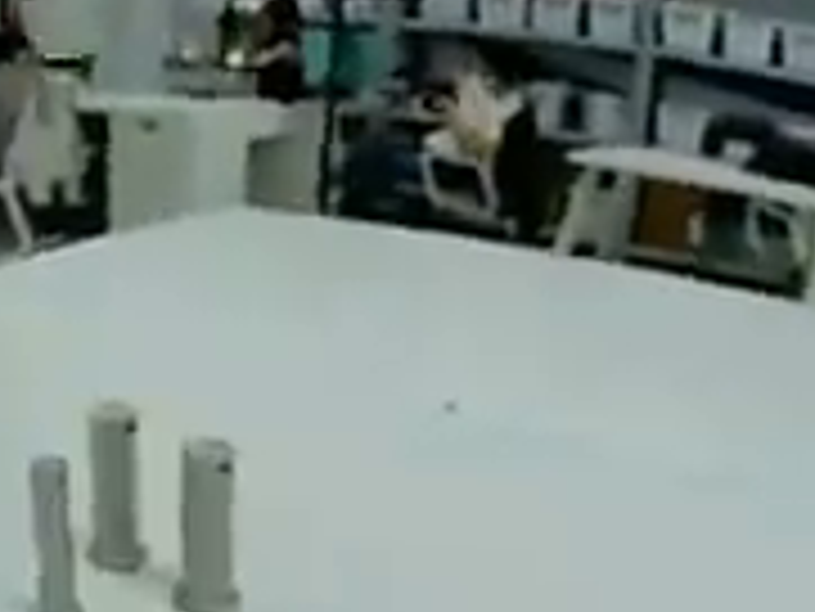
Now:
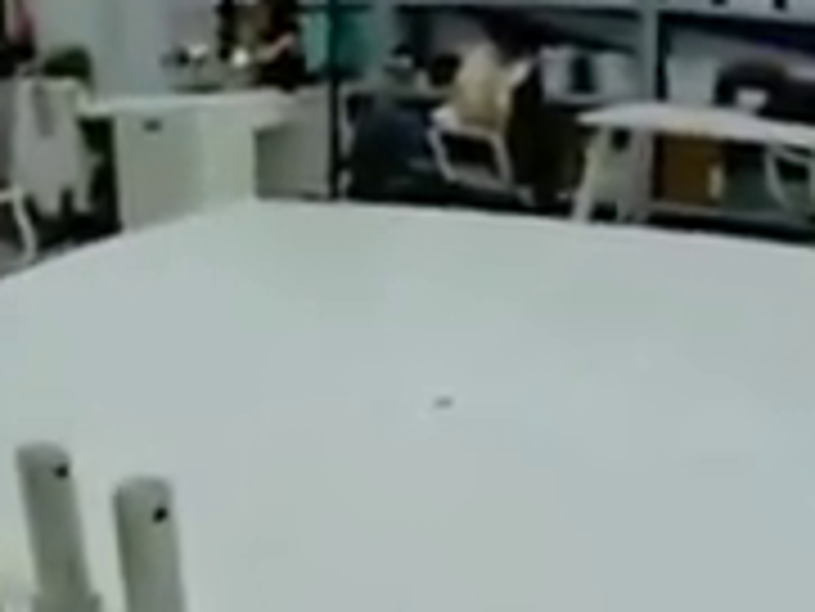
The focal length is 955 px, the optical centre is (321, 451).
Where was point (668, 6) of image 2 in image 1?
[665, 53]
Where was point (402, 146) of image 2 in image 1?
[392, 168]
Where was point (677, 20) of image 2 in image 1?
[673, 67]
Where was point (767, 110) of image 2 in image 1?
[753, 164]
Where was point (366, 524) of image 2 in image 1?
[381, 504]
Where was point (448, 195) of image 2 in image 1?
[435, 220]
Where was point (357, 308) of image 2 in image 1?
[363, 317]
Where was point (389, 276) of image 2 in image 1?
[391, 291]
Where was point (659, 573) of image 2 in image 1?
[637, 565]
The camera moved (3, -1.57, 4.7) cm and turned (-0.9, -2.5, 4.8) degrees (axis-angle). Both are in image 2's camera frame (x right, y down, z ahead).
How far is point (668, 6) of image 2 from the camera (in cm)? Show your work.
Match in image 1: (665, 53)
Lens distortion: too large to triangulate
Estimated depth ≈ 444.1 cm
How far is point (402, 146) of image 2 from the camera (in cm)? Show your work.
Match in image 1: (392, 168)
Lens distortion: too large to triangulate
Estimated depth ≈ 432.3 cm
